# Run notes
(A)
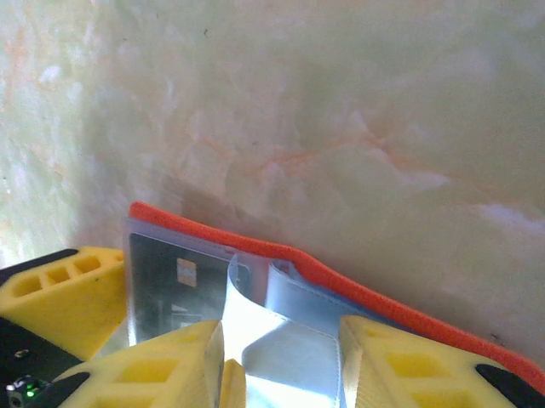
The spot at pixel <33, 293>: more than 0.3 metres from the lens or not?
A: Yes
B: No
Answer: B
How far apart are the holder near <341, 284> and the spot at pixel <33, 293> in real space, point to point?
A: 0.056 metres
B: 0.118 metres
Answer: B
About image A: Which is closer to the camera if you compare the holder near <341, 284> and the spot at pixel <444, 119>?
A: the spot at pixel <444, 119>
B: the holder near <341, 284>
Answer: A
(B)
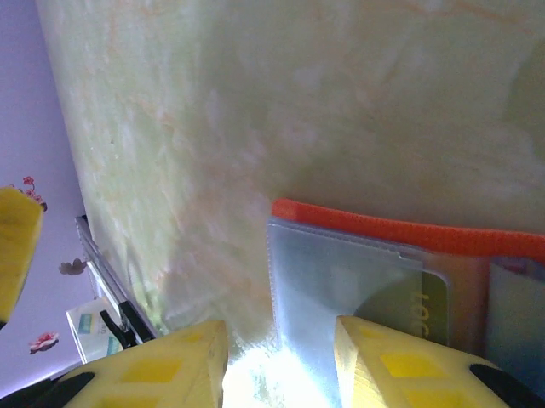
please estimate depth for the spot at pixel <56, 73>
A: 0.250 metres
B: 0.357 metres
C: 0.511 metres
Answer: B
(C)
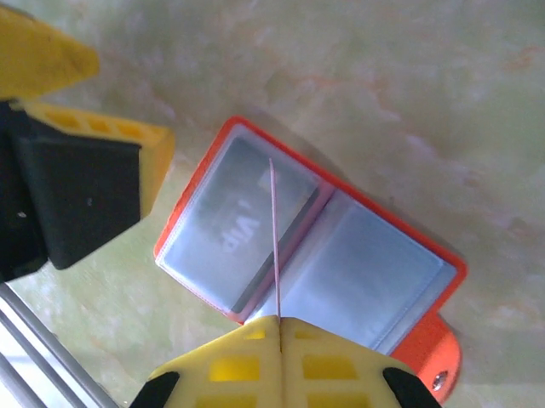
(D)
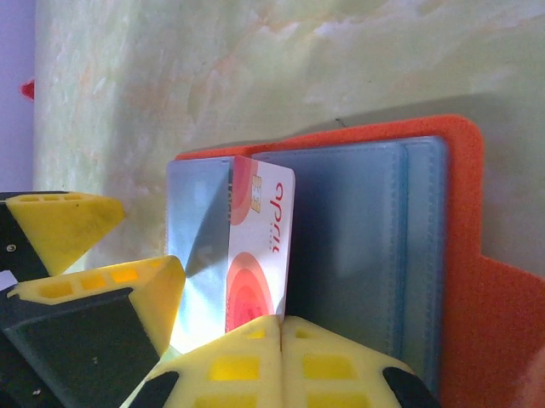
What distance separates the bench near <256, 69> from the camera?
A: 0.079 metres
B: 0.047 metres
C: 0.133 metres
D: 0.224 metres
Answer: C
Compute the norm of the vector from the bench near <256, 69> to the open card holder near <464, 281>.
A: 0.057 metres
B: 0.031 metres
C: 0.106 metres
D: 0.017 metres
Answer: C
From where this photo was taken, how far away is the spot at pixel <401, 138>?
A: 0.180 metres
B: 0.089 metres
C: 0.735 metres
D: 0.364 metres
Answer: B
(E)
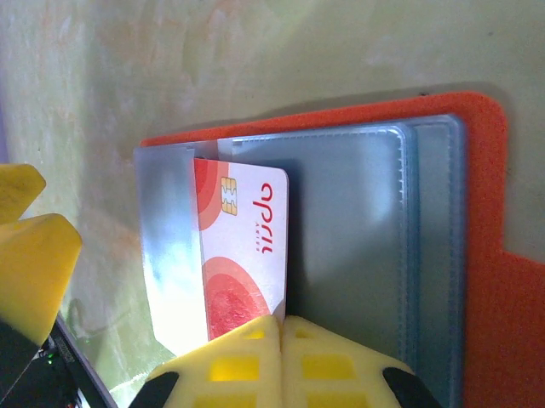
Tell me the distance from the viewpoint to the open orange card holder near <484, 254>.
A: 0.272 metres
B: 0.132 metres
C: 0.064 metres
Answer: C
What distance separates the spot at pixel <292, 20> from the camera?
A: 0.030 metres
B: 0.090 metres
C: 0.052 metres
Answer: B
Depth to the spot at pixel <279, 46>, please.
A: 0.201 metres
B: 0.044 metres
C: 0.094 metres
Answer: C
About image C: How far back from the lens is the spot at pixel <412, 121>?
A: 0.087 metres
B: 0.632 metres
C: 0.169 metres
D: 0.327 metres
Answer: C
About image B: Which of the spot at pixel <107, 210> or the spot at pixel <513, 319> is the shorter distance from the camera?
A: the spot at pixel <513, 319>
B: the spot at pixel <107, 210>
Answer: A
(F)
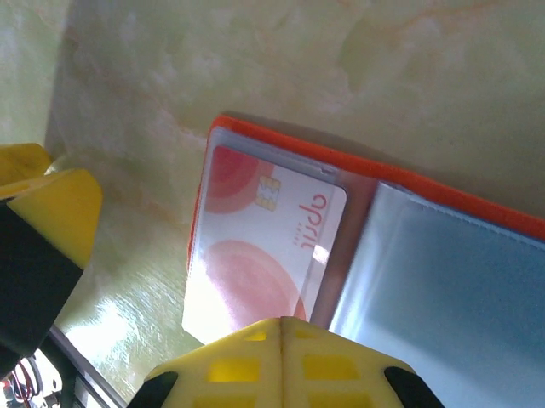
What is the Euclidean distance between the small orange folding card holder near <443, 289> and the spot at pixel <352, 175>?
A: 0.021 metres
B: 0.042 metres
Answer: B
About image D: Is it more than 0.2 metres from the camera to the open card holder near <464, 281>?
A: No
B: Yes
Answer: A
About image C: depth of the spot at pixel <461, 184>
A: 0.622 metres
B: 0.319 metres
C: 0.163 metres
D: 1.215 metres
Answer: C
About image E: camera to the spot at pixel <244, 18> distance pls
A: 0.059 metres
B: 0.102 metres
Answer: B
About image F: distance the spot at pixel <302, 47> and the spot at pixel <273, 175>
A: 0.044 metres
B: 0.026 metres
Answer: A
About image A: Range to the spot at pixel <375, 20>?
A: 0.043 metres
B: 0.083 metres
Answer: B
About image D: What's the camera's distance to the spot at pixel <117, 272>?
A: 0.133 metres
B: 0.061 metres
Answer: A
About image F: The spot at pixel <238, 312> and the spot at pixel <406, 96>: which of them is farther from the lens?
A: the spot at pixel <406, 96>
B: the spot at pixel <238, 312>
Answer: B
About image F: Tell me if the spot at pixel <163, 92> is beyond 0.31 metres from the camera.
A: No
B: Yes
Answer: A
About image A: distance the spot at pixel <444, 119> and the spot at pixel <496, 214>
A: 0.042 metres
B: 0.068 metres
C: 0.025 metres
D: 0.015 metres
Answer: C
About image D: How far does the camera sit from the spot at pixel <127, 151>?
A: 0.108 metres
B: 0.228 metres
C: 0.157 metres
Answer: B
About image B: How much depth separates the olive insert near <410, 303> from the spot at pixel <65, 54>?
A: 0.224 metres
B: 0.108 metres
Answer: A
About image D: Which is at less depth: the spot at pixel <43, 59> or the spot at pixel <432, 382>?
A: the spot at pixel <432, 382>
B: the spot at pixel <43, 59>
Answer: A
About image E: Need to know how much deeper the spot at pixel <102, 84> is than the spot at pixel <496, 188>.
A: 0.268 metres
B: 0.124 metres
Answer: B
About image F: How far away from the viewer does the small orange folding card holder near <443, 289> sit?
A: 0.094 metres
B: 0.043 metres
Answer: A
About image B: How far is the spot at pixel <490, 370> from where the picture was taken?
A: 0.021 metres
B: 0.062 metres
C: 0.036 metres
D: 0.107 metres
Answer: B
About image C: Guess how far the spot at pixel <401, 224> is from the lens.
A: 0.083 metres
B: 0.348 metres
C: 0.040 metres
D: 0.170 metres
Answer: D
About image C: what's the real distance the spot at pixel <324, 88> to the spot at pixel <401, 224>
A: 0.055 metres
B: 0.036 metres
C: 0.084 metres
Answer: C
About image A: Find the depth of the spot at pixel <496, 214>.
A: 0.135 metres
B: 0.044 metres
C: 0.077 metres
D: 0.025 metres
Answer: C
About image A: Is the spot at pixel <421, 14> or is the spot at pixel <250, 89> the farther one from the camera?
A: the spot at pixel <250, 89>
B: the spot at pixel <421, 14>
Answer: A
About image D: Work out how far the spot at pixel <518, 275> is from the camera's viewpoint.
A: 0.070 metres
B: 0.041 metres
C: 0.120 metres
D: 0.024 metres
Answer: A
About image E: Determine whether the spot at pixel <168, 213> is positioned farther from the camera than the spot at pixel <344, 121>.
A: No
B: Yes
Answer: B
